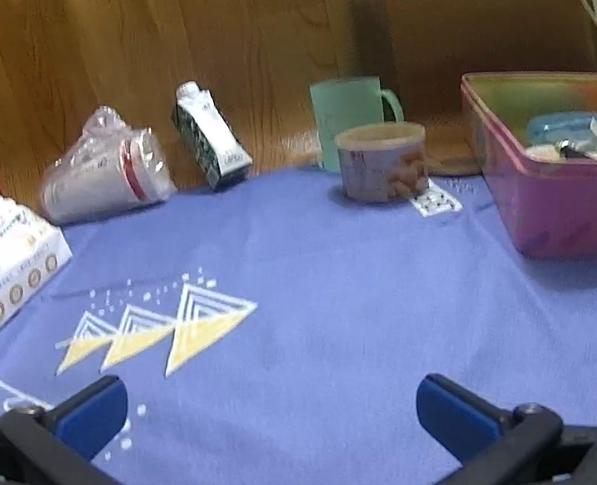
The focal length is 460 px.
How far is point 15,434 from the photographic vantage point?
73 mm

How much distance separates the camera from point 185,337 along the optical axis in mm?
281

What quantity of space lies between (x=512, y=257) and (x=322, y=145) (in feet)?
0.902

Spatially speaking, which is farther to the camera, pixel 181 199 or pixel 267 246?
pixel 181 199

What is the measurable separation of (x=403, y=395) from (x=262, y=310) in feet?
0.372

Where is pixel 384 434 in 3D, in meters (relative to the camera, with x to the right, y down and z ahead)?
(0.039, 0.086, 0.193)

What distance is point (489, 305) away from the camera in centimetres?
25.4

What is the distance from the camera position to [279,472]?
184mm

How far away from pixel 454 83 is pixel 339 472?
1.663 feet

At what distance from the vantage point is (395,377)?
223 millimetres

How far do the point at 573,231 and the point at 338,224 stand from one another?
0.186 m

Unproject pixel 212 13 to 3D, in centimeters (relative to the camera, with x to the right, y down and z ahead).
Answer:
(-10.4, -28.8, 52.2)

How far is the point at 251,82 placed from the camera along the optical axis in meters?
0.568

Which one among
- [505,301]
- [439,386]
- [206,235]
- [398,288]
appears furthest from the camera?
[206,235]

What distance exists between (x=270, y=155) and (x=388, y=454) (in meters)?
0.453

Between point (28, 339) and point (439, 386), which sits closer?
point (439, 386)

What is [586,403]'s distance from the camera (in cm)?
18.0

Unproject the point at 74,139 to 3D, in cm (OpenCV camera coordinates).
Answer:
(-31.0, -14.8, 58.2)

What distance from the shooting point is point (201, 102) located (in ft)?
1.743

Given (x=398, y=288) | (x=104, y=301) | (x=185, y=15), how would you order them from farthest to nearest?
(x=185, y=15) > (x=104, y=301) > (x=398, y=288)

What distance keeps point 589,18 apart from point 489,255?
1.601 feet

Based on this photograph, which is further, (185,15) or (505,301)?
(185,15)

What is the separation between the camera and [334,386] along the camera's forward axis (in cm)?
22.5
